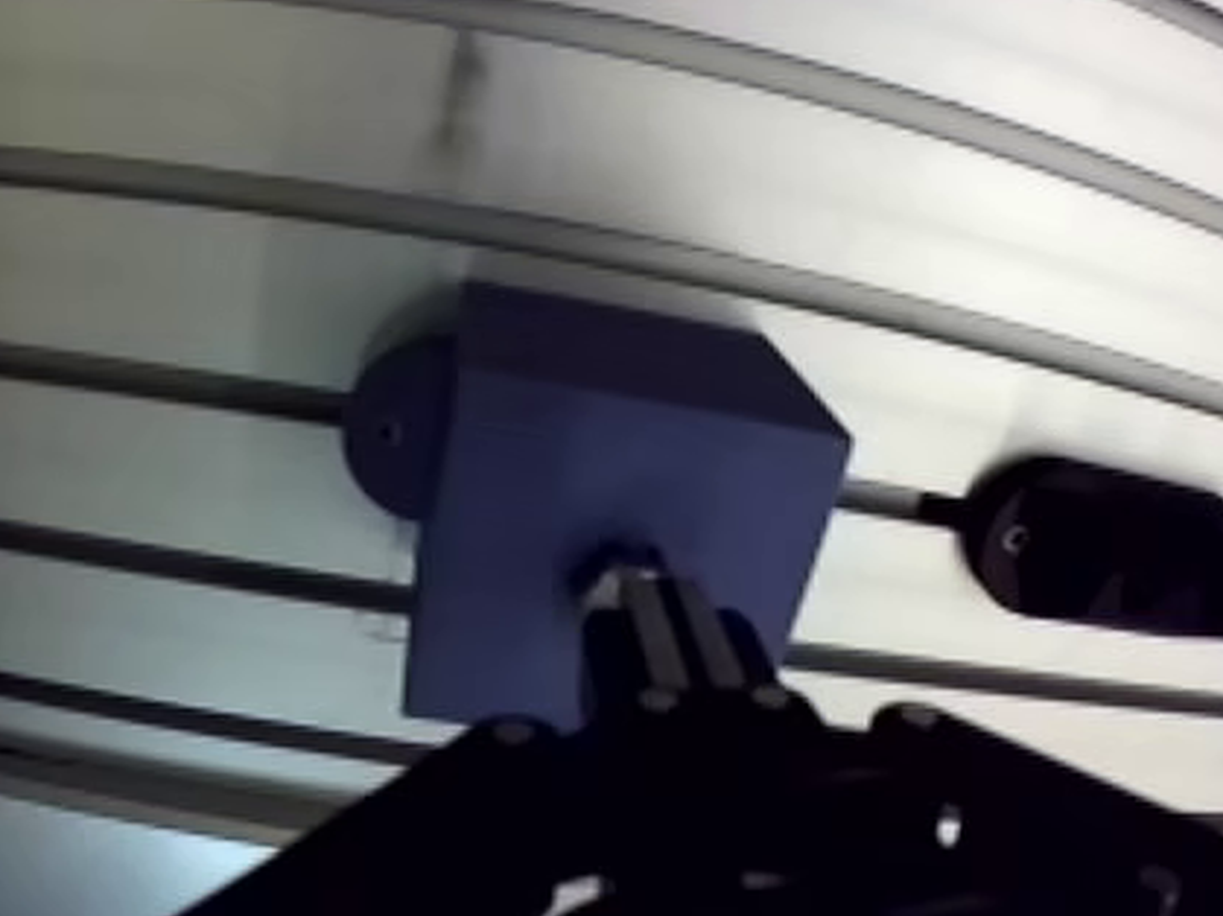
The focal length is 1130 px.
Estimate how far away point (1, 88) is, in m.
0.236
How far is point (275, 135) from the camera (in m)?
0.243
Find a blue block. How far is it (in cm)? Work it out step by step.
Position in the image: (643, 433)
Edge pixels: (437, 498), (811, 562)
Apparent size = sqrt((811 - 437)**2 + (562 - 498)**2) = 379 px
Actual size ~ 7.3 cm
Distance from the camera = focal length * actual size / apparent size = 1130 * 7.3 / 379 = 21.8 cm
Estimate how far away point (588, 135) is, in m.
0.243
